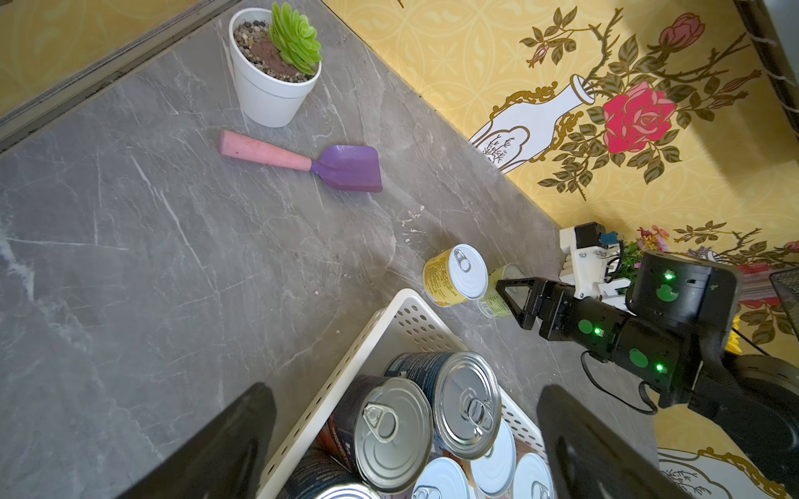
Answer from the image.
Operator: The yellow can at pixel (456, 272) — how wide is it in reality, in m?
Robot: 0.093 m
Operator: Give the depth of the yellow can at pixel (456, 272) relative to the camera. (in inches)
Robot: 15.0 in
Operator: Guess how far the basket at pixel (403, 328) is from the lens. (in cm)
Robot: 35.5 cm
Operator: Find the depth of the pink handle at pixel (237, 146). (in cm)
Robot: 30.4 cm
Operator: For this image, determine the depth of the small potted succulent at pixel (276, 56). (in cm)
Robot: 30.1 cm
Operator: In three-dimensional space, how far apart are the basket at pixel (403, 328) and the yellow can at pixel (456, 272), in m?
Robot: 0.099 m
